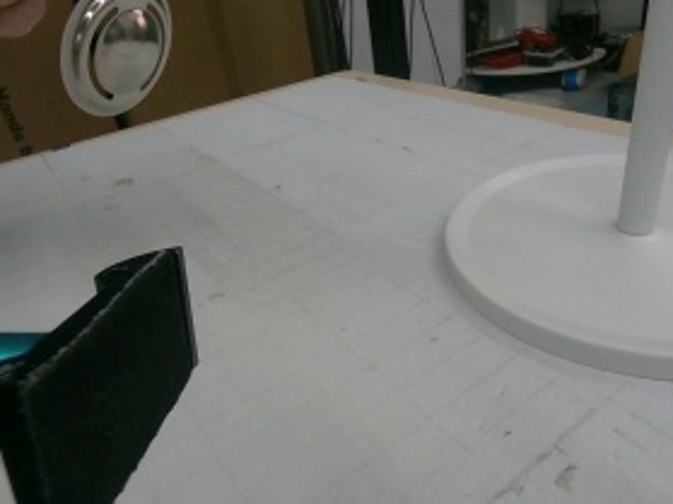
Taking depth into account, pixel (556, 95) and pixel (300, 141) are 258.6 cm apart.
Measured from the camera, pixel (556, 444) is 17.6 cm away.
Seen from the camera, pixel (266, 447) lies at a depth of 19.9 cm.
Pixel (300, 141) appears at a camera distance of 51.4 cm.
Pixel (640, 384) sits 19.2 cm from the camera.
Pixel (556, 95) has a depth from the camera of 268.5 cm.
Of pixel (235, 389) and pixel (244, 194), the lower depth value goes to pixel (235, 389).
